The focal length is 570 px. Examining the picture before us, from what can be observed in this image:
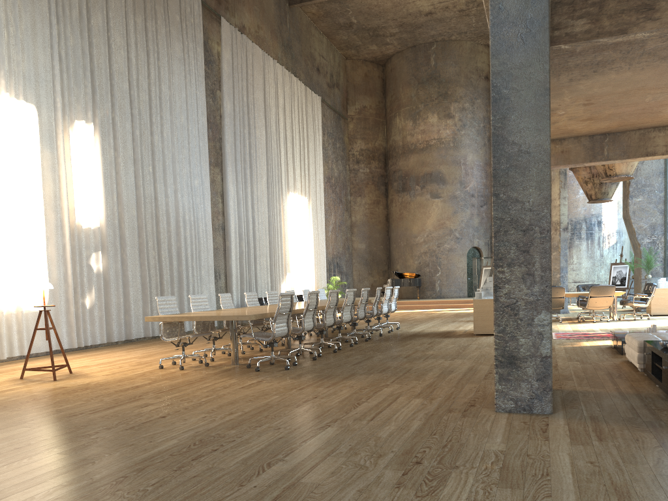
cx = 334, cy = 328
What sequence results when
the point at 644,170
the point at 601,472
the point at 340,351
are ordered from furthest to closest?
the point at 644,170
the point at 340,351
the point at 601,472

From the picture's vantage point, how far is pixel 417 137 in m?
25.7

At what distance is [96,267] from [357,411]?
8366mm

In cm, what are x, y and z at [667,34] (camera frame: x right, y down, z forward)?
(385, -339, 662)

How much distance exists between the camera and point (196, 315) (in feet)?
24.9

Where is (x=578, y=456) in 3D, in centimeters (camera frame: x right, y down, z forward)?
(150, 78, 350)

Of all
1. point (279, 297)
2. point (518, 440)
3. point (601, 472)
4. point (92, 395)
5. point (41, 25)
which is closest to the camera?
point (601, 472)

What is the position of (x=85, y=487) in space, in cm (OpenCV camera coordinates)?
(-141, 90, 324)

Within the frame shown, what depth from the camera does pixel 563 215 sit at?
17.1 meters

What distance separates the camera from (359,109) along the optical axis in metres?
27.0

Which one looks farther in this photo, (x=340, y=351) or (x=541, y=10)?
(x=340, y=351)

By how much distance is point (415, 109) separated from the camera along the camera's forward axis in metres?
25.6

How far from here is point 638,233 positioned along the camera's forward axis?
1678 cm

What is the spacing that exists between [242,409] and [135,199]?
895cm

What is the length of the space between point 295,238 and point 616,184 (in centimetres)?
1113

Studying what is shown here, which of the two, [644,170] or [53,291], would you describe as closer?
[53,291]

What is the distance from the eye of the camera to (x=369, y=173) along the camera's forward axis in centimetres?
2733

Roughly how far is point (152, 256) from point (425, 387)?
907 cm

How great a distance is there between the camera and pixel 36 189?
33.1 ft

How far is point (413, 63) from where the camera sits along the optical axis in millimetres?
25506

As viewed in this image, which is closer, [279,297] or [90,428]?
[90,428]

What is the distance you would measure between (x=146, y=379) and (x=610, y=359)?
19.6 feet

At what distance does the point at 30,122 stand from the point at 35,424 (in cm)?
726
